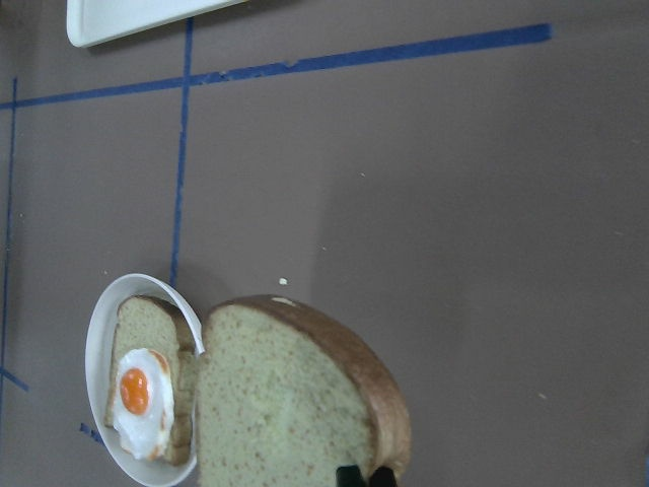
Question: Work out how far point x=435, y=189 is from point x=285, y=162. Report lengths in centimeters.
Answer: 13.1

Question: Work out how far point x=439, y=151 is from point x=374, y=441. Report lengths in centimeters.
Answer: 20.6

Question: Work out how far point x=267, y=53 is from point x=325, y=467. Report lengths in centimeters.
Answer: 33.2

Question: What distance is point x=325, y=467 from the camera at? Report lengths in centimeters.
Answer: 15.5

